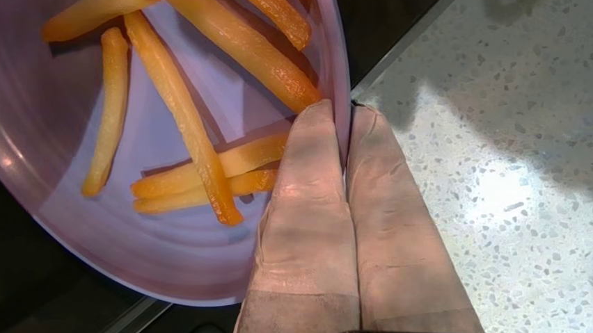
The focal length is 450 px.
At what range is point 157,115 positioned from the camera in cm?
18.8

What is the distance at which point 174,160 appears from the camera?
189 mm

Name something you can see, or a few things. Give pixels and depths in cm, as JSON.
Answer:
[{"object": "plate", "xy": [58, 65], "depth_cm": 19.4}]

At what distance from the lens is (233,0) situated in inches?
5.69

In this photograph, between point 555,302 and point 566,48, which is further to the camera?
point 555,302

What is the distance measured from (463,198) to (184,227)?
0.424 feet

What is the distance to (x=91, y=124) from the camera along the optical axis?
7.98 inches

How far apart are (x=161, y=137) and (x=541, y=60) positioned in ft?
0.510

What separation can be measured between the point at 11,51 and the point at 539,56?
0.217m

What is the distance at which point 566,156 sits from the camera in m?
0.181

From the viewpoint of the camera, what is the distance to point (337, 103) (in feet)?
0.390

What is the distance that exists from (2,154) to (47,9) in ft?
0.217

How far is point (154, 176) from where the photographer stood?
0.187 meters

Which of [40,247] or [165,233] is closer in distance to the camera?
[165,233]

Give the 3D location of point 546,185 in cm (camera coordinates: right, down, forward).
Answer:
(10.6, 0.8, 19.1)

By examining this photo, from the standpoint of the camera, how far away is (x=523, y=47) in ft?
0.562

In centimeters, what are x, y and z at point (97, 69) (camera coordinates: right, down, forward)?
(-8.8, -4.3, 19.6)
